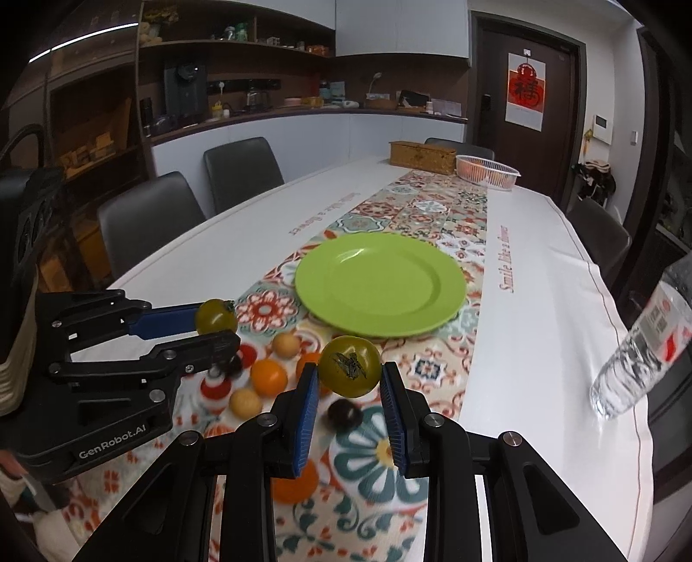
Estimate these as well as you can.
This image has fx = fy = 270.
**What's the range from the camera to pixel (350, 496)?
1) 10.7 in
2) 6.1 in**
2

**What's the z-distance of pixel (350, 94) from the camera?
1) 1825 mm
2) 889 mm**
1

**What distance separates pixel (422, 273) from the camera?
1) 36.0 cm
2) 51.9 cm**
1

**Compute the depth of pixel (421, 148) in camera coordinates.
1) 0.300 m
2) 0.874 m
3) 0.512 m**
2

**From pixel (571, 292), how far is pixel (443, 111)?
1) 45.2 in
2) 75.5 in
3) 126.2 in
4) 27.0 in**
2

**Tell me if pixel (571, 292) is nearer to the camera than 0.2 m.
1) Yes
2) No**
2

